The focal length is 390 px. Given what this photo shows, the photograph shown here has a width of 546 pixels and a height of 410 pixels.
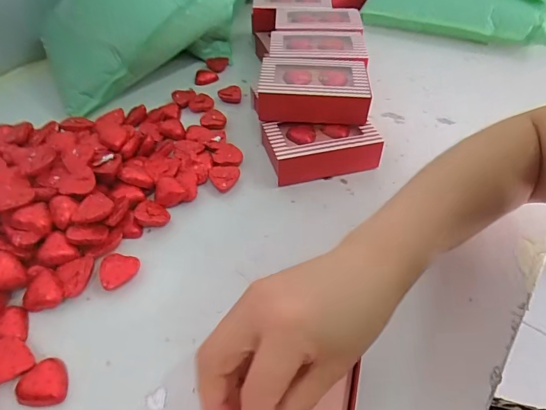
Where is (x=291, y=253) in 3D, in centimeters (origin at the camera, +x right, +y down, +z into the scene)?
(1.6, 4.3, 34.7)

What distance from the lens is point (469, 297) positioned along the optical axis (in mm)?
318

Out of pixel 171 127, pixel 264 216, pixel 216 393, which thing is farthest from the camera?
pixel 171 127

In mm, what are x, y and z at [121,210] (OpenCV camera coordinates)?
(-136, 5, 350)

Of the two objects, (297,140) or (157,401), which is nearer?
(157,401)

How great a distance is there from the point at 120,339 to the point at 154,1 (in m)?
0.421

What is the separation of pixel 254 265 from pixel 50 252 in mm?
170

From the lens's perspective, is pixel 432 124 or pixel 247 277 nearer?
pixel 247 277

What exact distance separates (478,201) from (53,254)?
334 millimetres

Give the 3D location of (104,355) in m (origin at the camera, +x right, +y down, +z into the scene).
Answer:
(-0.124, 0.111, 0.287)

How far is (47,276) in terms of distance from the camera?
0.312 metres

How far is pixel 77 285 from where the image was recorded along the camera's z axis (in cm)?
31.4

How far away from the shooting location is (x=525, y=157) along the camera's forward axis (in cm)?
29.1

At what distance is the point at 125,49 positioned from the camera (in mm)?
494

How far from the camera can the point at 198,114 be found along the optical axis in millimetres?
503

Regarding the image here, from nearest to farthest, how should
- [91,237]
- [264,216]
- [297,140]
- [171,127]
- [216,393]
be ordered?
[216,393] → [91,237] → [264,216] → [297,140] → [171,127]

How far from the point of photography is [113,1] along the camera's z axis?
0.492 m

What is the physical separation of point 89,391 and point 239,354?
0.140m

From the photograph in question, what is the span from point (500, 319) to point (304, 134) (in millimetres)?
243

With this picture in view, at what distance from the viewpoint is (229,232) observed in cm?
36.1

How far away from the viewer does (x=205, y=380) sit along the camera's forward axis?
19.9 cm

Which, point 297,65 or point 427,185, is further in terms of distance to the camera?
point 297,65

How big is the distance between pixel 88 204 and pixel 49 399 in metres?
0.154
